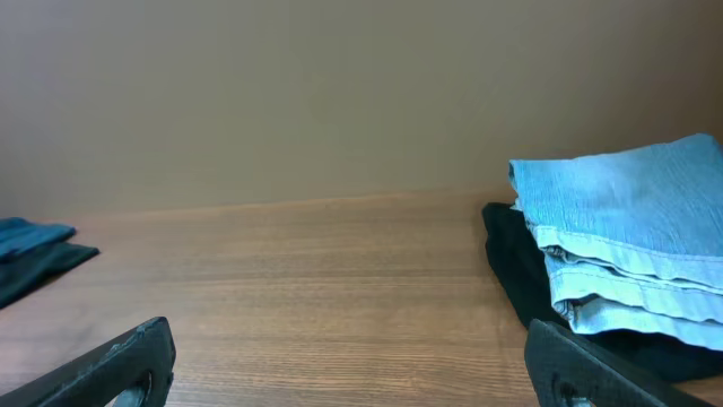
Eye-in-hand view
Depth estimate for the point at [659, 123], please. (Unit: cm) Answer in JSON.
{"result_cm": 51.8}
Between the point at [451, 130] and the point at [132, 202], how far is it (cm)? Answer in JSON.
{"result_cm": 61.9}
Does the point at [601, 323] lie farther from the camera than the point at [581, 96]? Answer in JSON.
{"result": false}
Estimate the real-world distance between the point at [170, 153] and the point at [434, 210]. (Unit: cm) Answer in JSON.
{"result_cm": 47.3}
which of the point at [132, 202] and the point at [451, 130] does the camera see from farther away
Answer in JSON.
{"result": "point at [132, 202]"}
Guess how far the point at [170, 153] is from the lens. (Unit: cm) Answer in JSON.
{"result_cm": 65.3}
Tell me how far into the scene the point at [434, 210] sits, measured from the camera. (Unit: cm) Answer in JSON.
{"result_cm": 54.7}
